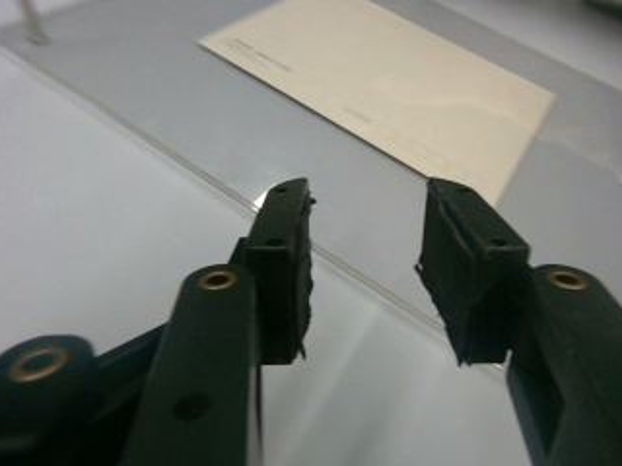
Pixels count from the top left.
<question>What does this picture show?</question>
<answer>An open dark robotic gripper over a pale surface, with a cream-coloured card lying flat beyond it.</answer>
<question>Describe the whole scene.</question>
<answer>Two dark gripper jaws with brass-coloured rings at their joints reach in from the bottom of the view, held apart with nothing between them. Beyond them is a smooth, pale grey and white surface crossed by a thin diagonal edge. A flat cream-coloured card with faint print lies on the far side of that edge.</answer>
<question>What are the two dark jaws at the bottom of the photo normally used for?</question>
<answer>Gripping and picking up objects</answer>
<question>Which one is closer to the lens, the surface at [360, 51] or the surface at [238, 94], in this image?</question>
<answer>surface at [238, 94]</answer>
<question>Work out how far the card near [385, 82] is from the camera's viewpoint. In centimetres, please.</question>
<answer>24.6</answer>
